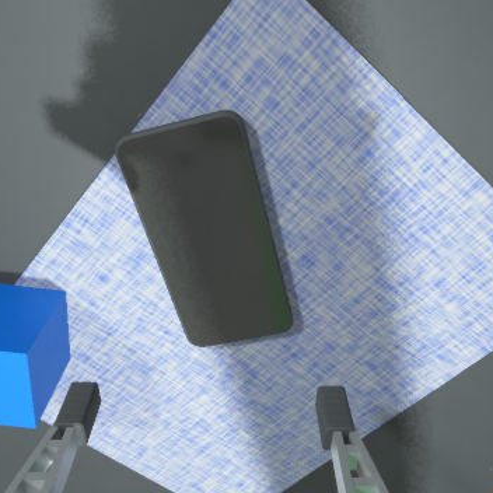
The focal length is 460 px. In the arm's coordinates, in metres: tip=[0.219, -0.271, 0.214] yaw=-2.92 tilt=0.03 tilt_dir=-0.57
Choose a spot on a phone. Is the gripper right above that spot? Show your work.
Phone: pixel (207, 227)
Spot straight below the gripper: (226, 232)
Offset right in the image ~ -0.010 m
Offset up in the image ~ 0.002 m
Image right, in the arm's axes = (cos(yaw), sin(yaw)) = (cos(-2.92), sin(-2.92)) = (-0.976, -0.220)
Image up, in the arm's axes = (-sin(yaw), cos(yaw)) = (0.220, -0.976)
Move = offset right * image right + offset up * image up = -0.010 * (-0.976, -0.220) + 0.002 * (0.220, -0.976) = (0.010, 0.000) m
Goal = tip + move = (0.219, -0.271) + (0.010, 0.000) = (0.229, -0.271) m
Distance to move = sqrt(0.010**2 + 0.000**2) = 0.010 m
Lined up (within 0.02 m)? 0.010 < 0.02, so yes
